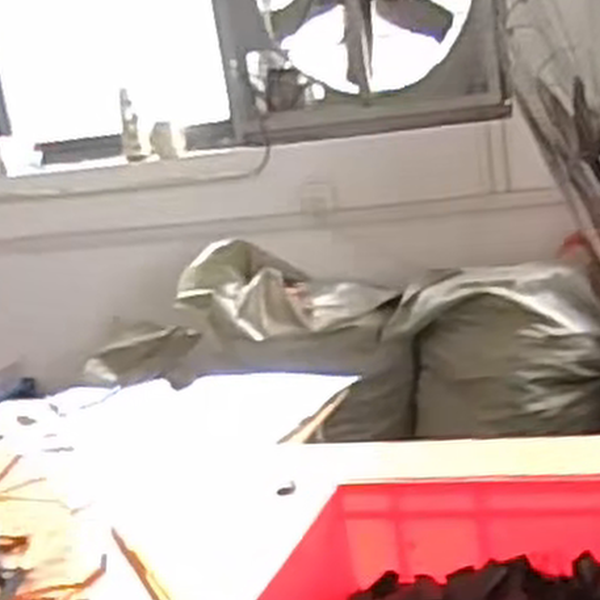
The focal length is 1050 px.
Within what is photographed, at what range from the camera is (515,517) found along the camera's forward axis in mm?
806

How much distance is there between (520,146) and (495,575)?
2.219 metres

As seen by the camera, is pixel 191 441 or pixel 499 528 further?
pixel 191 441

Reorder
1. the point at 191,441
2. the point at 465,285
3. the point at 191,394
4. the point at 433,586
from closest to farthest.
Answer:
the point at 433,586 < the point at 191,441 < the point at 191,394 < the point at 465,285

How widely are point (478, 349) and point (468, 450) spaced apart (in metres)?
1.157

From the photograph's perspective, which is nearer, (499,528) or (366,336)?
(499,528)

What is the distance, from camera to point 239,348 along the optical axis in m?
2.636

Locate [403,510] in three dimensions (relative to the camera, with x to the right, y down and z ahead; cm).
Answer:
(8.4, 17.0, 83.6)

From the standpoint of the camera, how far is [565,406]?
2470 millimetres

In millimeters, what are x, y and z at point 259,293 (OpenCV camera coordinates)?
(-102, -15, 2711)

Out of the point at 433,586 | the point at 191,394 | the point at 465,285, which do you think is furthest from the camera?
the point at 465,285

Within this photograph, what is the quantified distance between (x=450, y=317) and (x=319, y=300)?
0.391 metres

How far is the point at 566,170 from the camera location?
2.025m

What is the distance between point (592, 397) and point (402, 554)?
5.761 ft

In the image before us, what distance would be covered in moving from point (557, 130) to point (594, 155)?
12.4 centimetres

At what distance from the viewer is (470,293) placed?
2519 millimetres

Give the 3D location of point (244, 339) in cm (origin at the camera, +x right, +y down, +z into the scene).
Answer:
(-13.5, 10.0, 263.8)

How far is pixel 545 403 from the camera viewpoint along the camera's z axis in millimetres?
2484

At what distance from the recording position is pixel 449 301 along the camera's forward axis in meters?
2.573

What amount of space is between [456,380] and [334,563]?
1.830 meters

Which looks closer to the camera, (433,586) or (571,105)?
(433,586)

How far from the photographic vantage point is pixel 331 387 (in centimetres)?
179.3

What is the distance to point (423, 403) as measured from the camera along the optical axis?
273.1 centimetres
